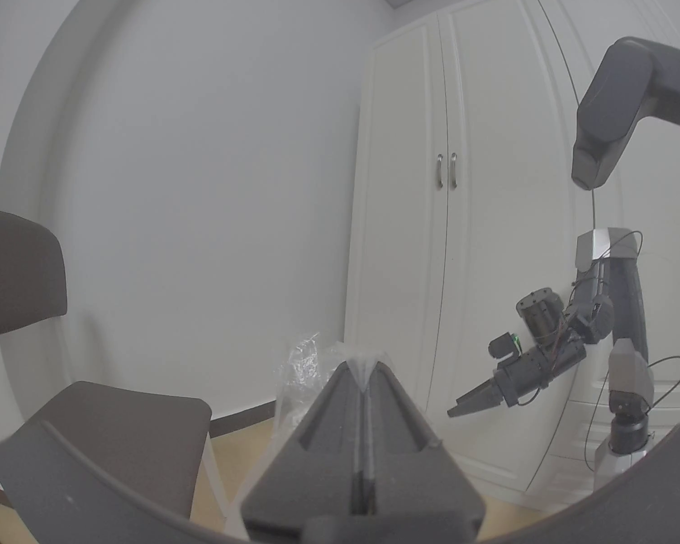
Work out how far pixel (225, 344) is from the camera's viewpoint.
0.828 meters.
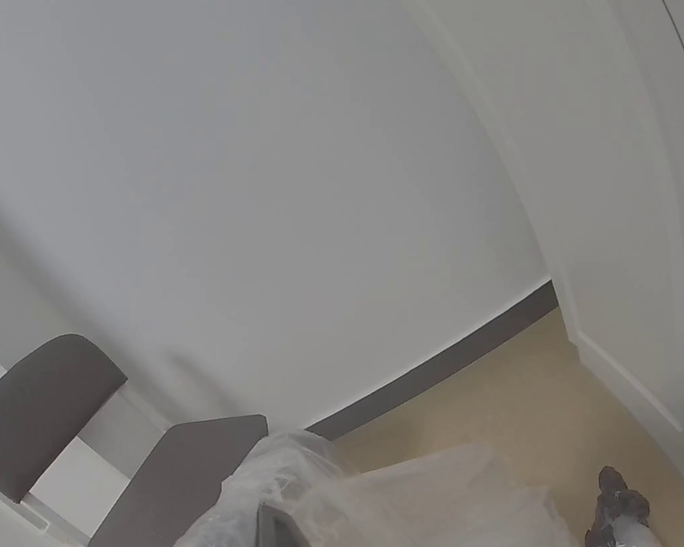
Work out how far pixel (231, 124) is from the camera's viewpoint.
0.705 meters.
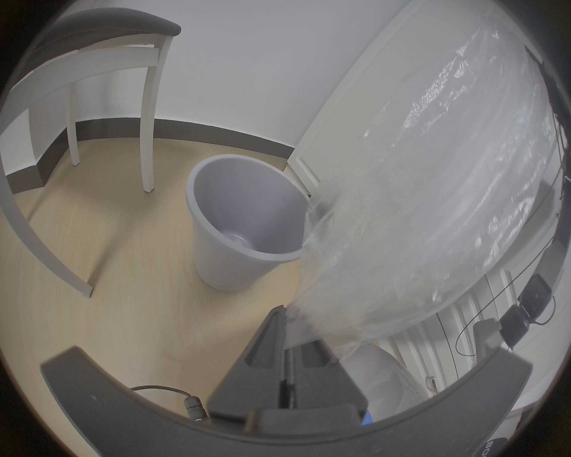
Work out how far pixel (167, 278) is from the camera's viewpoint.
0.290 meters.
